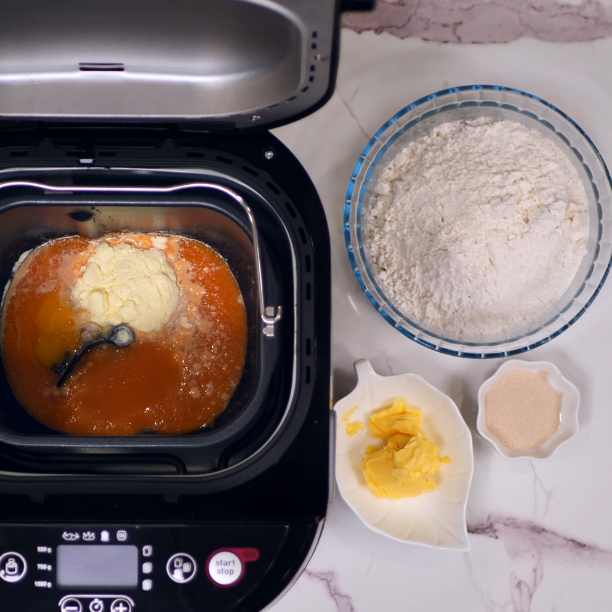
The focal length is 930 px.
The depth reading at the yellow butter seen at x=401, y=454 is 64.6 centimeters.
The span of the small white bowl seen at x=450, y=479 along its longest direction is 14.8 centimeters.
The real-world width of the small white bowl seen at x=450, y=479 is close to 10.2 centimeters.
